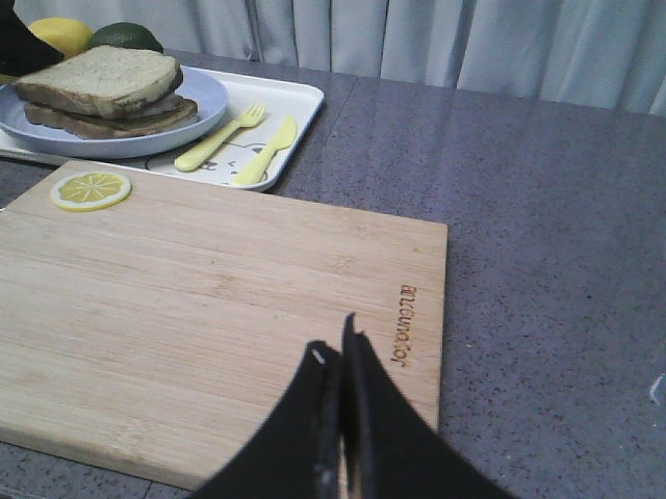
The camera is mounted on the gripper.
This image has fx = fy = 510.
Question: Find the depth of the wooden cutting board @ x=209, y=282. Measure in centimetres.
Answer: 33.6

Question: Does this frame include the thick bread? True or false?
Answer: True.

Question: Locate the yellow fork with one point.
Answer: x=220, y=138

